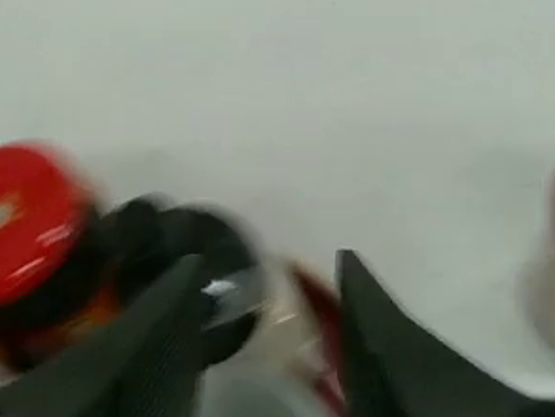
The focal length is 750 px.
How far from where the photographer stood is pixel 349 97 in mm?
428

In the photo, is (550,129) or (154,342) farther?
(550,129)

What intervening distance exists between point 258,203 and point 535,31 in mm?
183

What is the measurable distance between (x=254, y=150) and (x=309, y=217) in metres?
0.057

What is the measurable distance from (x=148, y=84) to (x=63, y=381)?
0.406 m

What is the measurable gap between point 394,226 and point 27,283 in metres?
0.190

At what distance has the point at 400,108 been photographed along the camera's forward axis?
0.414m

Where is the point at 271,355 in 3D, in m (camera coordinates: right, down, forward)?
(-0.002, 0.059, 0.304)

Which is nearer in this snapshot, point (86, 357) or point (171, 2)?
point (86, 357)

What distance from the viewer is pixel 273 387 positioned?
20.3cm

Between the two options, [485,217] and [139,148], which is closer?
[485,217]

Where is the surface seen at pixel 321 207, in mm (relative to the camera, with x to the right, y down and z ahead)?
(23, -1, 400)

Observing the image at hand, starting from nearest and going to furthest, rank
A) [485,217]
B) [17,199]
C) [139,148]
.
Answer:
[17,199]
[485,217]
[139,148]

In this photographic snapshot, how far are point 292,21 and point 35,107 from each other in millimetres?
181

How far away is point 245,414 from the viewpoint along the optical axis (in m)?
0.202

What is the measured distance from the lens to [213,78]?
46.3 cm

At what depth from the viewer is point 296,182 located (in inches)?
16.20

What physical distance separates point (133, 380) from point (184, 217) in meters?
0.174

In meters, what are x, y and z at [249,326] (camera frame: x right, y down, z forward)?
(-0.010, 0.043, 0.275)

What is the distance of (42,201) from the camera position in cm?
27.5

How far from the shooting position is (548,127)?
383 millimetres

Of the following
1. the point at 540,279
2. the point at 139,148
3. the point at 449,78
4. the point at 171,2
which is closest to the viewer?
the point at 540,279

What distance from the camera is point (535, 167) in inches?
14.76
